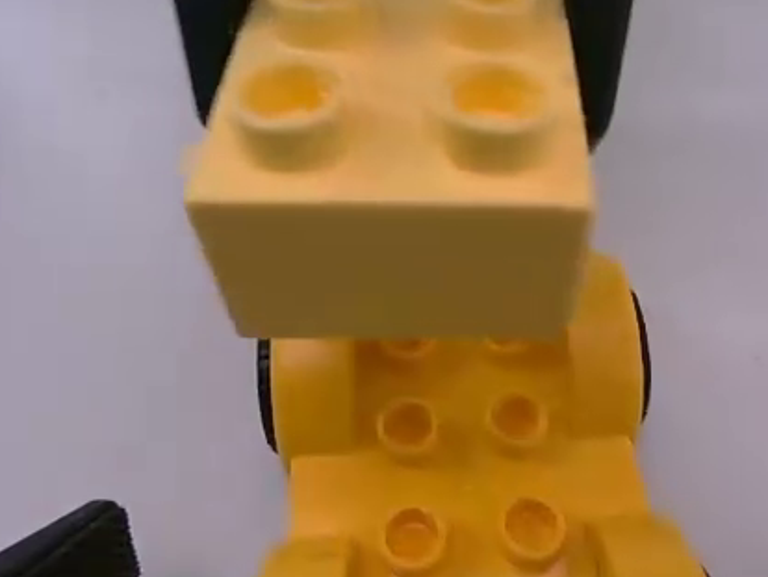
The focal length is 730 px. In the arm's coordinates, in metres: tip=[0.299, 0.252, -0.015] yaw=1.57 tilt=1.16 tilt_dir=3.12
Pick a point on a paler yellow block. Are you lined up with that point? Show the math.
Paler yellow block: at (392, 180)
Going straight down, the gripper lands at: (480, 540)
Gap right in the picture ≈ -0.010 m
Gap up in the picture ≈ 0.009 m
Picture right, in the arm's axes = (cos(yaw), sin(yaw)) = (cos(1.57), sin(1.57)) = (0.001, 1.000)
Picture up, in the arm's axes = (-sin(yaw), cos(yaw)) = (-1.000, 0.001)
Move = gap right * picture right + gap up * picture up = -0.010 * (0.001, 1.000) + 0.009 * (-1.000, 0.001) = (-0.009, -0.010) m
Target = tip + move = (0.299, 0.252) + (-0.009, -0.010) = (0.290, 0.242) m
Length of the move = sqrt((-0.009)^2 + (-0.010)^2) = 0.013 m
Lined up (within 0.02 m)? 0.013 < 0.02, so yes
